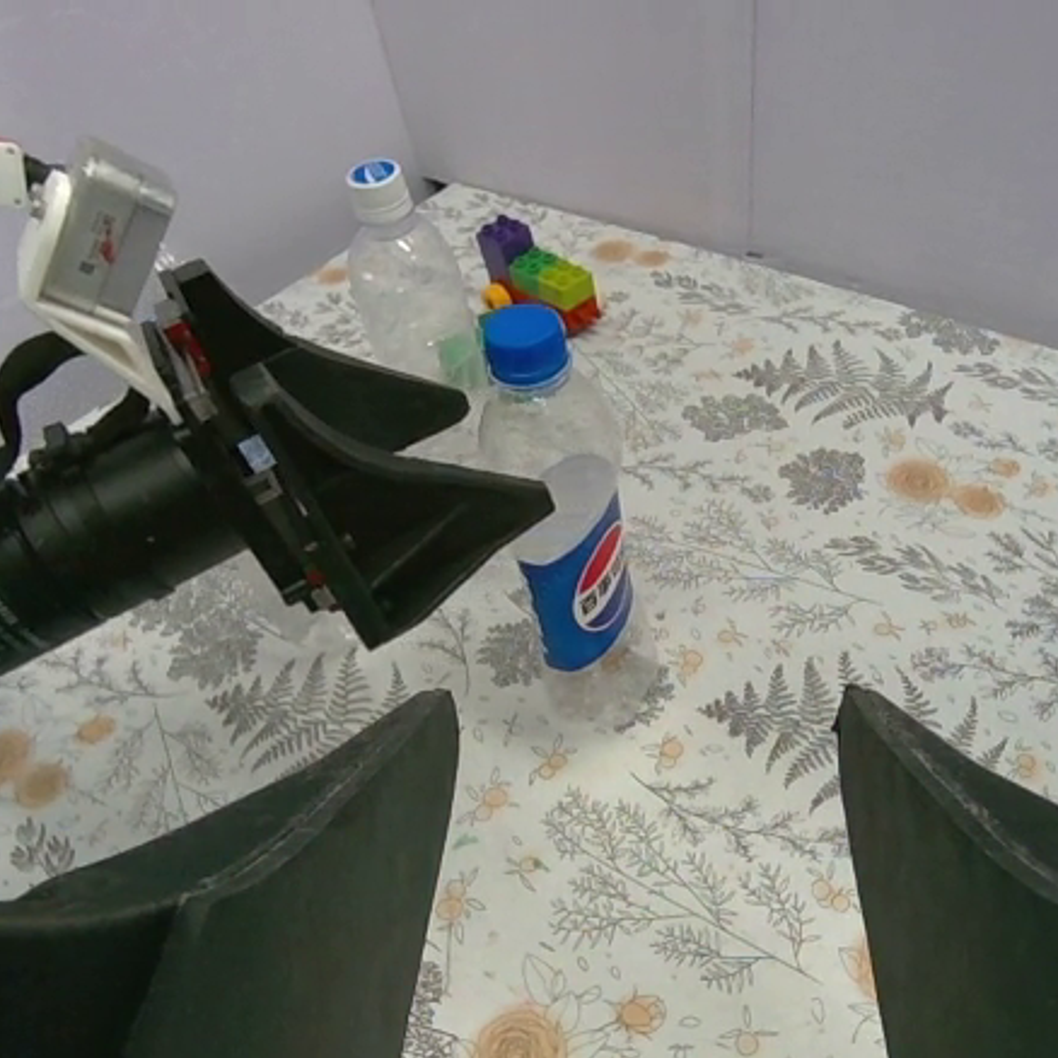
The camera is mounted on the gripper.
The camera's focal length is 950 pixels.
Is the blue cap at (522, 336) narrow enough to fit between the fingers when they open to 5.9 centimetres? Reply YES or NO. YES
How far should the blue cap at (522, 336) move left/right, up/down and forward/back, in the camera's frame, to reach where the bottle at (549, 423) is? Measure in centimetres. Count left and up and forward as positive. (-0.8, -2.8, +1.9)
